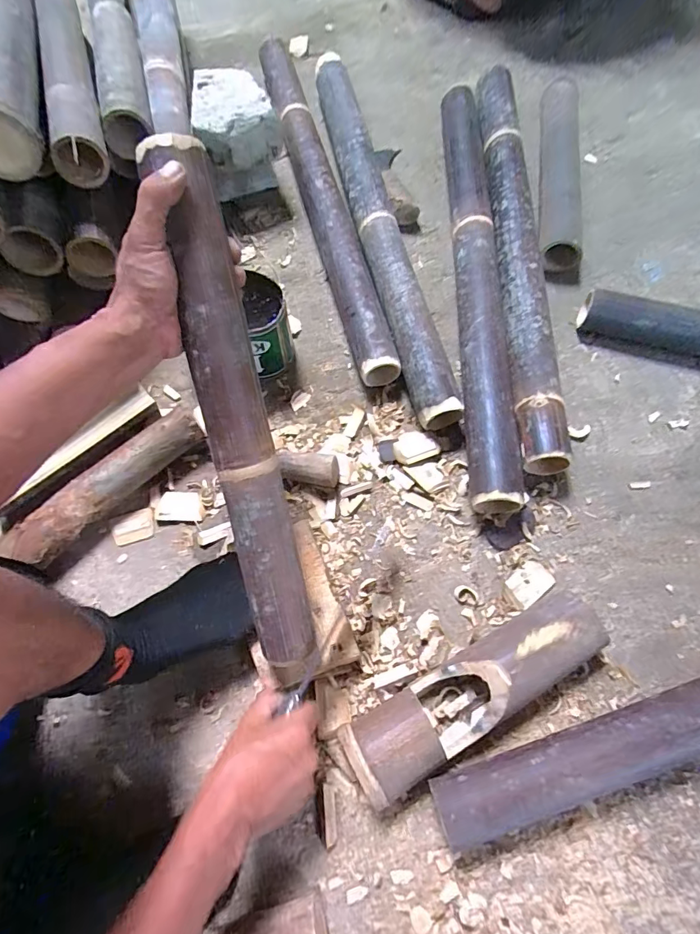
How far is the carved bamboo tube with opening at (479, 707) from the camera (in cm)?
49.5
